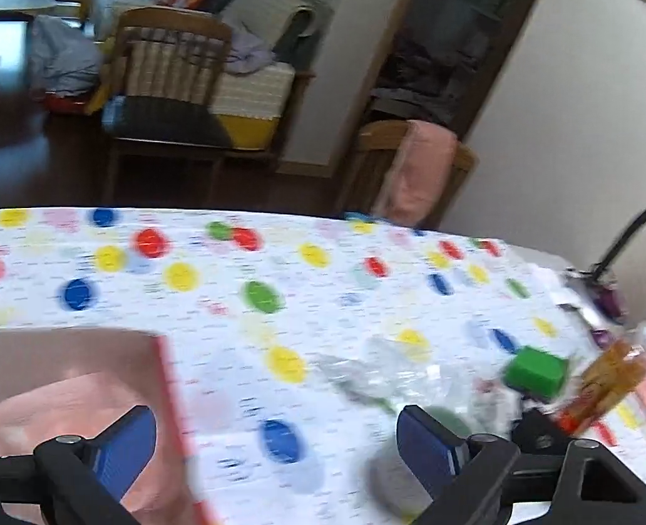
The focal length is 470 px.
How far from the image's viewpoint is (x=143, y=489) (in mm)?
230

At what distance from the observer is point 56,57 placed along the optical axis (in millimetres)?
1868

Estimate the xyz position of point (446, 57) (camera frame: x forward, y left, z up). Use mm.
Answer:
(3301, -975, 1582)

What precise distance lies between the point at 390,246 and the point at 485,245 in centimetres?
24.9

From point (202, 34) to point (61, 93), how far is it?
3.181 feet

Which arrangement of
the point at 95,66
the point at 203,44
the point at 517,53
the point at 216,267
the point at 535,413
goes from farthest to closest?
1. the point at 95,66
2. the point at 203,44
3. the point at 517,53
4. the point at 216,267
5. the point at 535,413

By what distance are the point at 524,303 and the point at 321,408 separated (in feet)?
1.577

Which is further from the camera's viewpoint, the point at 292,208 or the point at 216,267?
the point at 292,208

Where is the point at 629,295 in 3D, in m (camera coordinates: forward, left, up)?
(0.922, -0.717, -0.059)

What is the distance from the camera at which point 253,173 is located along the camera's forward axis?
2204 millimetres

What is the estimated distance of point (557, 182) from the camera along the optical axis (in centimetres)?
109.3

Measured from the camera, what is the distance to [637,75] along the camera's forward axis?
86.8cm

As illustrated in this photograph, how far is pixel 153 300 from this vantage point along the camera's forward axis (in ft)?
1.478

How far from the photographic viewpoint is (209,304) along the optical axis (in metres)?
0.479

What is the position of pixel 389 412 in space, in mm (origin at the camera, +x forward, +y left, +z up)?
(456, -70, -150)

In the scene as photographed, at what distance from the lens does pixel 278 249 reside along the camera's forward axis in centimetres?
59.8

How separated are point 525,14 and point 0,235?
287.5 cm

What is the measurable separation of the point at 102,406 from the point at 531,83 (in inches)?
50.16

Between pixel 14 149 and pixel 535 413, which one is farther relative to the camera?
pixel 14 149

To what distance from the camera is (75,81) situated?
1.955 metres

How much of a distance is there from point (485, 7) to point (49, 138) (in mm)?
2857

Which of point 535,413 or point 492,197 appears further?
point 492,197

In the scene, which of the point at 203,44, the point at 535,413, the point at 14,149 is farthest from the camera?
the point at 14,149
